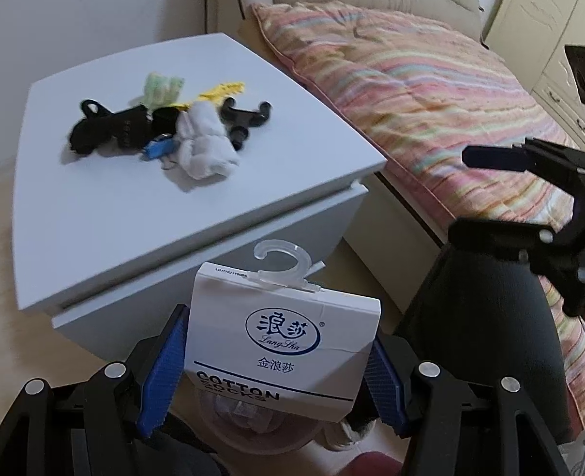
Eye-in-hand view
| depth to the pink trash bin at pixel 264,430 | 19.2in |
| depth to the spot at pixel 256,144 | 10.3in |
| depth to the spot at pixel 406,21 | 29.8in |
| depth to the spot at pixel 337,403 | 3.7in |
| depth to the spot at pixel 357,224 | 25.7in |
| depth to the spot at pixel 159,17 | 27.7in |
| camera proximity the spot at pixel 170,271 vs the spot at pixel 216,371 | The spot at pixel 216,371 |
